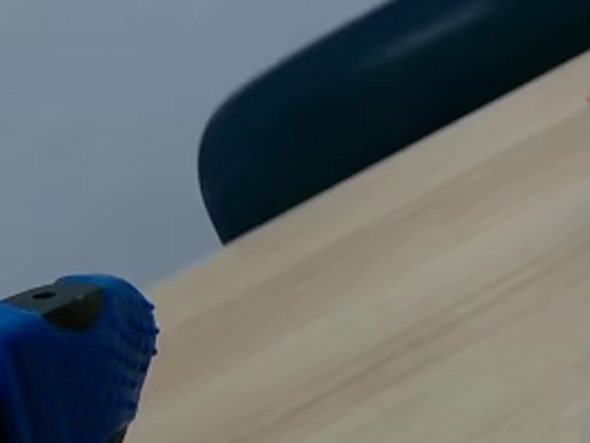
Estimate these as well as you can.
The distance from the camera to point (103, 214) is 0.97 m.
The depth of point (453, 197) is 0.58 m.
The estimated depth of point (575, 210) from the camera is 0.51 m.
